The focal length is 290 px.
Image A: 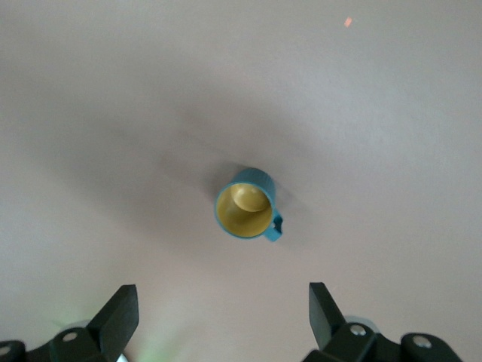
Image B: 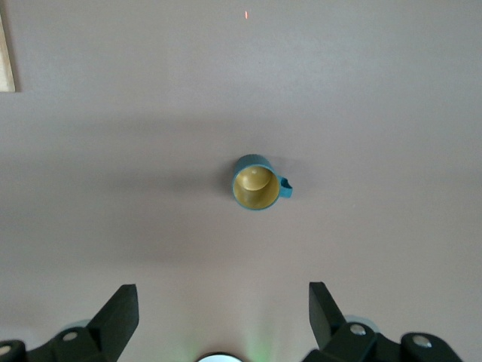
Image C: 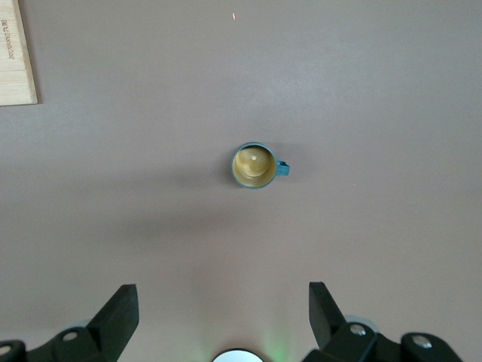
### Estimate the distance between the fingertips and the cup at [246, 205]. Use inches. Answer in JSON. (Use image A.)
{"answer_in": 12.5}

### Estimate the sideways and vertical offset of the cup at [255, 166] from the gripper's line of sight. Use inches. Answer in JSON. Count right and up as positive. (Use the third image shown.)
{"right_in": 1.6, "up_in": 1.6}

